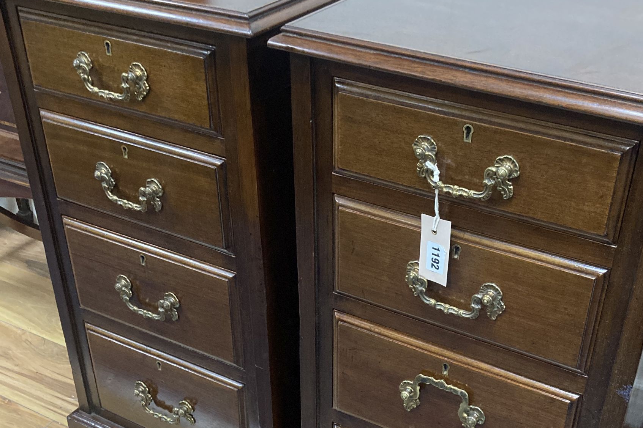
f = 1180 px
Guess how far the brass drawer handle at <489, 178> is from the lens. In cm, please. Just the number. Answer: 123
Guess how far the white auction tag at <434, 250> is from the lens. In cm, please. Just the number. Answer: 132
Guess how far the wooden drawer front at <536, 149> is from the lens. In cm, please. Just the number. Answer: 120
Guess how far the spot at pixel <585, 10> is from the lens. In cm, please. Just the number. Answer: 132
